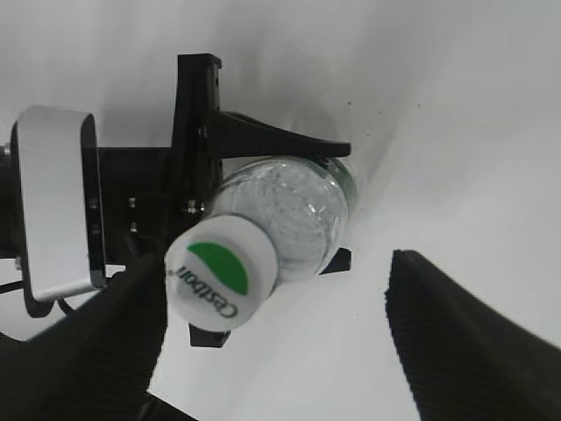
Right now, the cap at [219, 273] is 0.7 in from the gripper tips.
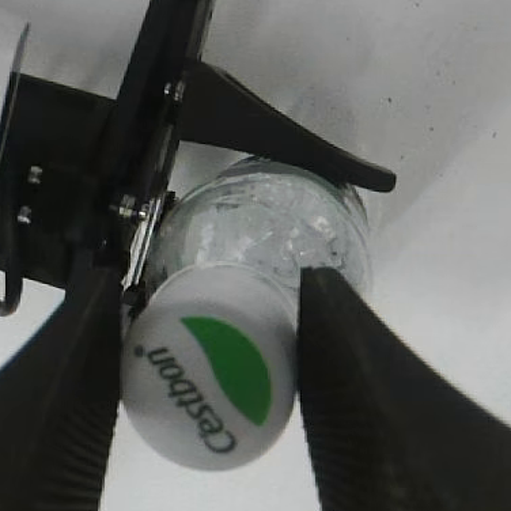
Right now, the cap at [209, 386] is 0.7 in from the gripper tips.
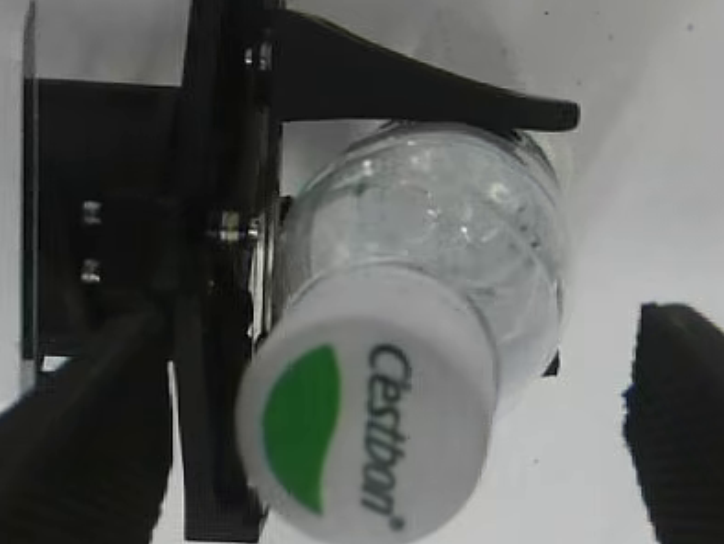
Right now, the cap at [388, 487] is 0.7 in from the gripper tips.
